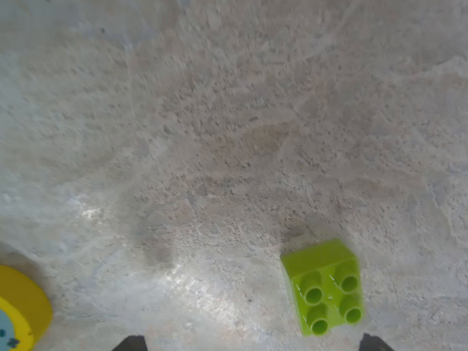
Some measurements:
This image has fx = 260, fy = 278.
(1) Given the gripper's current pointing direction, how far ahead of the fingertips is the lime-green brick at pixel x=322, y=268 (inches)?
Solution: 1.0 in
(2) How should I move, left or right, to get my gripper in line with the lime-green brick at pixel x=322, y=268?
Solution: right
